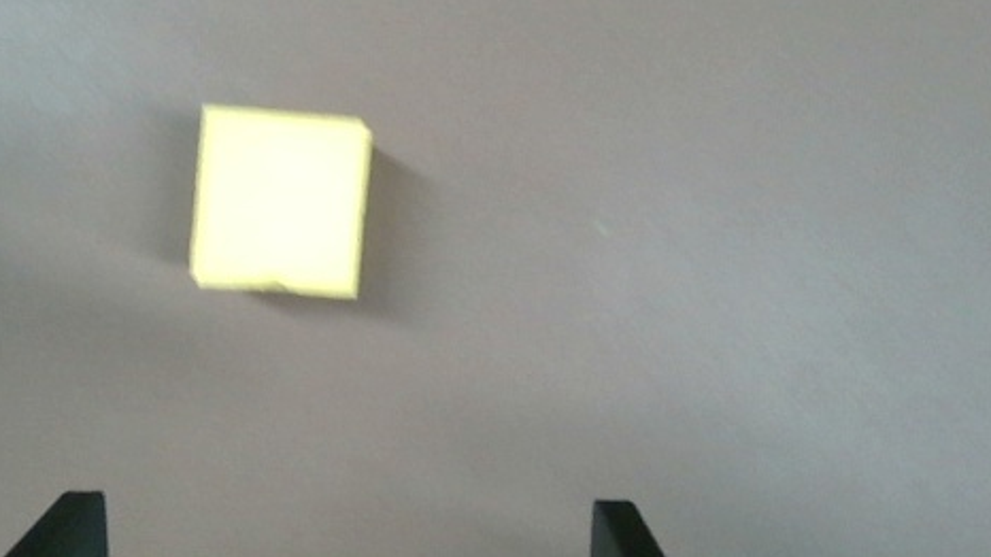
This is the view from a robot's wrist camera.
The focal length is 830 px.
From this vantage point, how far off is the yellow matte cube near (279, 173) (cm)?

29.9 centimetres.

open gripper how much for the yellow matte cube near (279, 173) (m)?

0.061 metres.

